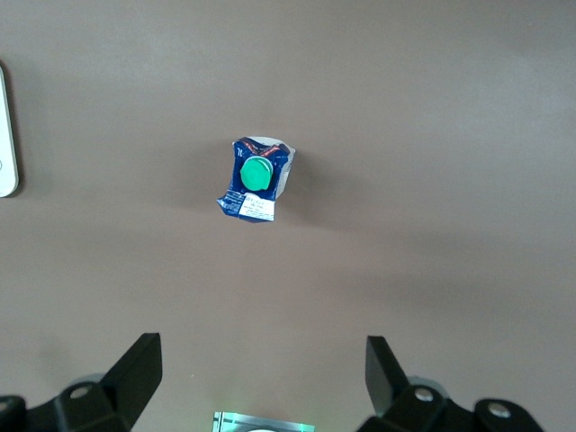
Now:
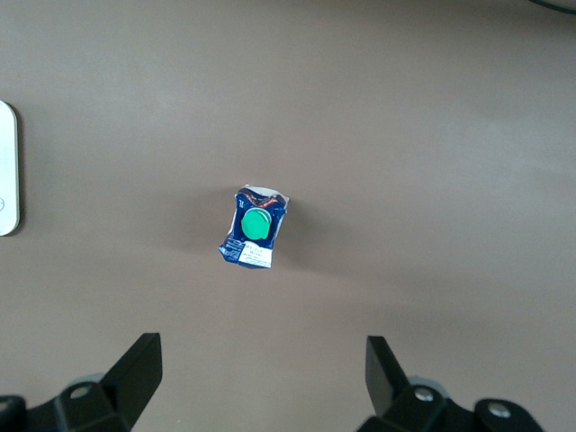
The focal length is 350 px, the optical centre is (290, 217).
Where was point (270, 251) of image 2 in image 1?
[272, 203]
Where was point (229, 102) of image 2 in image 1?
[227, 44]
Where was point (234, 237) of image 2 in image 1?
[233, 188]
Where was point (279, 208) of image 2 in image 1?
[281, 156]
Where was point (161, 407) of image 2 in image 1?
[174, 362]
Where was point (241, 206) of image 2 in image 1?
[240, 155]
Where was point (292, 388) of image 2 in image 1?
[302, 344]
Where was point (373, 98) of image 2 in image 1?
[385, 34]
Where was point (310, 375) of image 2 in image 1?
[321, 332]
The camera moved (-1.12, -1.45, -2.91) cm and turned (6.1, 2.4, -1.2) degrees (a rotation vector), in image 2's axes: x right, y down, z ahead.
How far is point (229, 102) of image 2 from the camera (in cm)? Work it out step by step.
Same point in image 1: (227, 44)
Lens distortion: small
Without the rotation = (227, 44) rotated by (-6.1, -2.4, 1.2) degrees = (218, 86)
Disparity in y = 86 - 102 = -16 px
Pixels from centre = 86 - 217 = -131 px
Depth = (focal length × move down - pixels from centre × move ahead) / disparity = (350 × (-1.45) - (-131) × (-2.91)) / (-16) = (-507.5 - 381.21) / (-16) = -888.71 / (-16) = 55.5 cm
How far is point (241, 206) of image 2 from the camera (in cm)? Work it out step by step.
Same point in image 1: (240, 155)
Lens distortion: small
Without the rotation = (240, 155) rotated by (-6.1, -2.4, 1.2) degrees = (227, 191)
Disparity in y = 191 - 206 = -15 px
Pixels from centre = 191 - 217 = -26 px
Depth = (focal length × move down - pixels from centre × move ahead) / disparity = (350 × (-1.45) - (-26) × (-2.91)) / (-15) = (-507.5 - 75.66) / (-15) = -583.16 / (-15) = 38.9 cm
